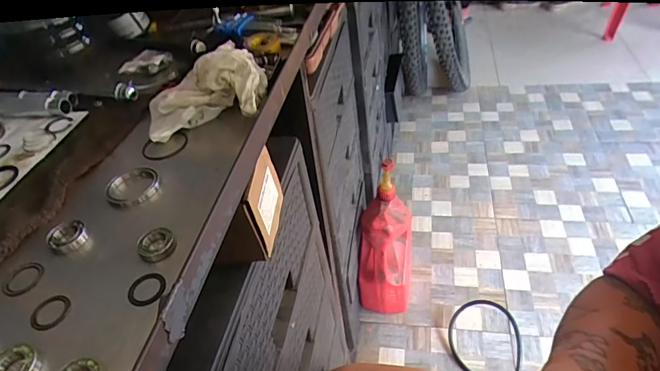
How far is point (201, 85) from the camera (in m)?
0.37
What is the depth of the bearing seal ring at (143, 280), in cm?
27.1
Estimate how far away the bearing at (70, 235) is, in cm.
31.1
